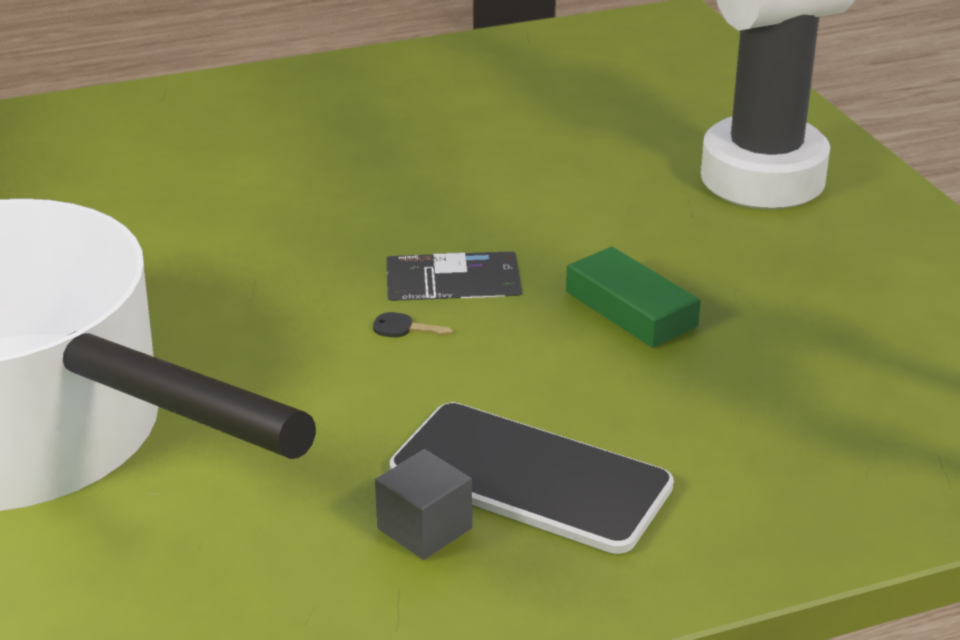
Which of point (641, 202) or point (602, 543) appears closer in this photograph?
point (602, 543)

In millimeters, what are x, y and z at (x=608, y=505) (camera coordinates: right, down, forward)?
(67, 97, 825)

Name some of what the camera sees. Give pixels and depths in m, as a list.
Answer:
- phone (545,477): 0.845 m
- card (453,276): 1.028 m

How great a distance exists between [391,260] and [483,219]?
0.270 feet

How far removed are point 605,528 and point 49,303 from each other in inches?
14.72

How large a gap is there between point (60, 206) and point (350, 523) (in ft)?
0.858

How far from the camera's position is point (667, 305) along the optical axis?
0.959 m

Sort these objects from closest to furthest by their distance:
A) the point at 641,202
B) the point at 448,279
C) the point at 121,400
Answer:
the point at 121,400 → the point at 448,279 → the point at 641,202

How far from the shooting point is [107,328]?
822mm

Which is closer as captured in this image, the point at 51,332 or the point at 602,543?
the point at 602,543

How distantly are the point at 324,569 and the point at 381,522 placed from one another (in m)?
0.039

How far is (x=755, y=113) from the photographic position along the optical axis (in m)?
1.081

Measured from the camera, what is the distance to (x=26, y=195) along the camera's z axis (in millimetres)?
1123

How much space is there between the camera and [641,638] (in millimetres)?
756

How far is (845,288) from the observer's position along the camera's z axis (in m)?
1.016

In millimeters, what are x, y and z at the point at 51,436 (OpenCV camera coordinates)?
(-223, 61, 823)

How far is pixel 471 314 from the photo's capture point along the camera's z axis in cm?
99.2

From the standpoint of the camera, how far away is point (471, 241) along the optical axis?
1.067 m
